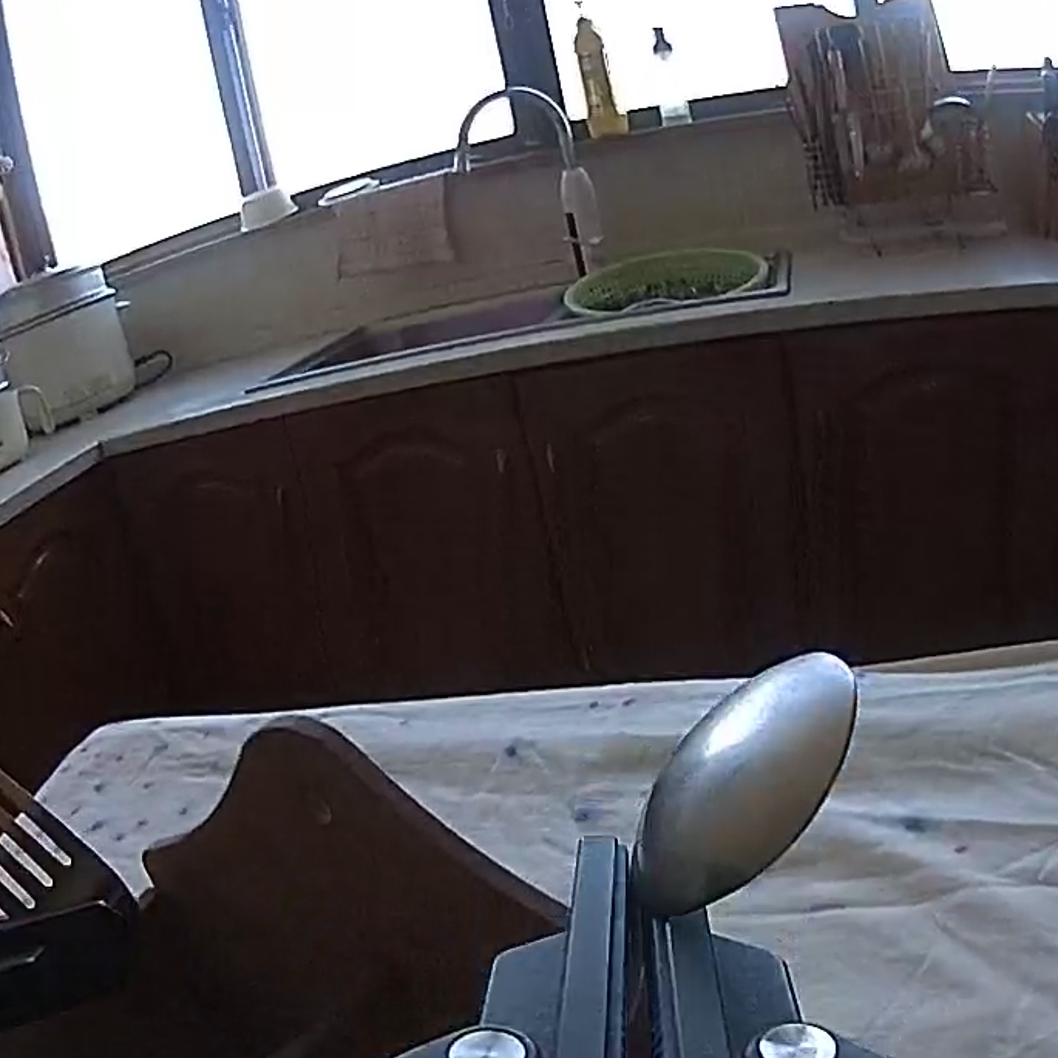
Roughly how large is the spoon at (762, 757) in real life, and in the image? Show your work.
Physical size: about 4.0 cm
Edges: (648, 910), (837, 658)
Size in pixels = sqrt((837 - 648)^2 + (910 - 658)^2) = 315 px
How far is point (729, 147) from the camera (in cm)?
149.3
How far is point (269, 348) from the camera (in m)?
1.779
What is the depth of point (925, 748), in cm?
39.6
